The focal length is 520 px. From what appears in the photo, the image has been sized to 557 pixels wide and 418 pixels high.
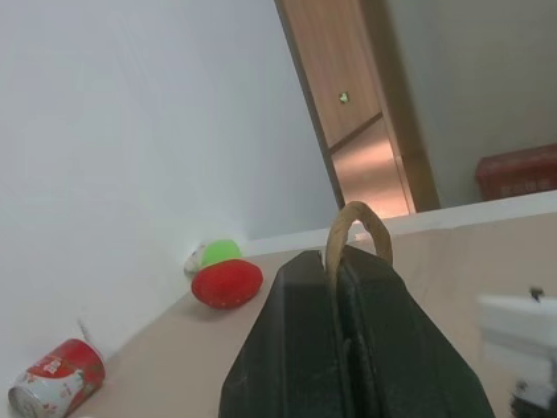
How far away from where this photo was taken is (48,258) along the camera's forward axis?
0.641 meters

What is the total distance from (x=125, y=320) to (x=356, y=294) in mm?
689

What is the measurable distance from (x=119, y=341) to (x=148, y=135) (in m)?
0.321

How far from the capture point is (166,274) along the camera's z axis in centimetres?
79.3

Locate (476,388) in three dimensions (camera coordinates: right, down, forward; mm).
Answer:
(25, 22, 64)

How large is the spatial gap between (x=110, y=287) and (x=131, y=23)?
0.421 m

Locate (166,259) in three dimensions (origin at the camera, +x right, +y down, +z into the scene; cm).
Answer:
(-17.1, 7.8, 80.0)

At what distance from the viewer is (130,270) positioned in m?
0.738

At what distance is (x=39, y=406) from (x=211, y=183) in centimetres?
48.3

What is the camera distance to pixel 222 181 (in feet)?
3.122

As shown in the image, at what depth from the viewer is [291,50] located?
126.5 cm

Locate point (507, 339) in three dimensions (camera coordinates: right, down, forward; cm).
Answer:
(8.4, 4.8, 18.8)

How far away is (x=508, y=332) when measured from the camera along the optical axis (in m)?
0.188

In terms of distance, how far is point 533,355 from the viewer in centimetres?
18.0

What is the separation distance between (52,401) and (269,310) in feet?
1.791

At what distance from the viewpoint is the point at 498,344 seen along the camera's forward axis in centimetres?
19.2

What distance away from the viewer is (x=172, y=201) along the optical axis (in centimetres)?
83.7

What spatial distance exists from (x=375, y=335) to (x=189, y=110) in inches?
34.70
